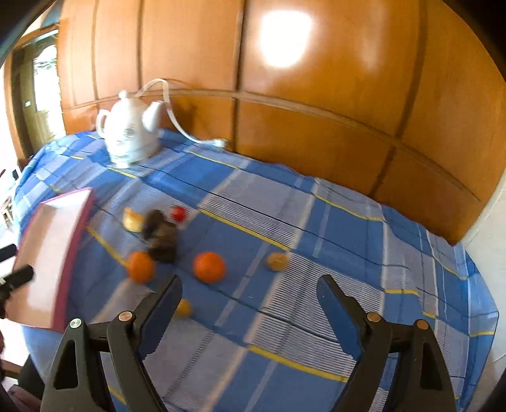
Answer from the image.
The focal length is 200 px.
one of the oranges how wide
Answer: 1.7 inches
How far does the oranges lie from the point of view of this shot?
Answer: 8.9 inches
